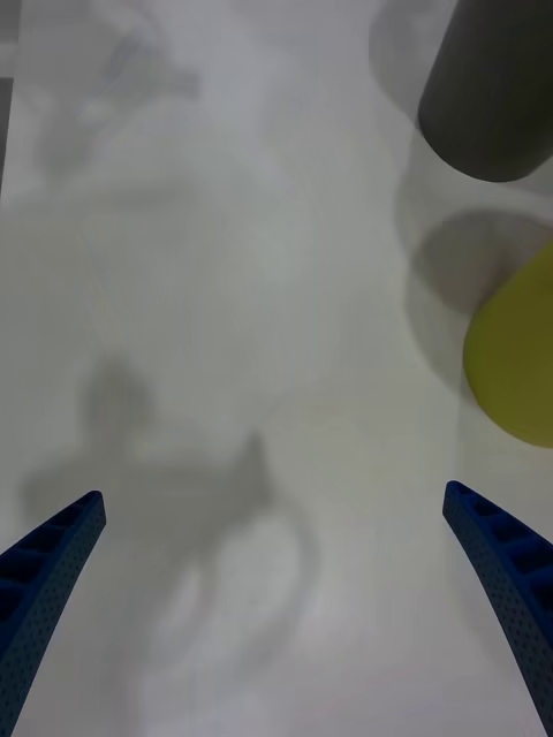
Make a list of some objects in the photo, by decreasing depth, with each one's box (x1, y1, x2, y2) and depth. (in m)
- dark gray cup: [418, 0, 553, 181], 0.411 m
- yellow cup: [463, 243, 553, 447], 0.351 m

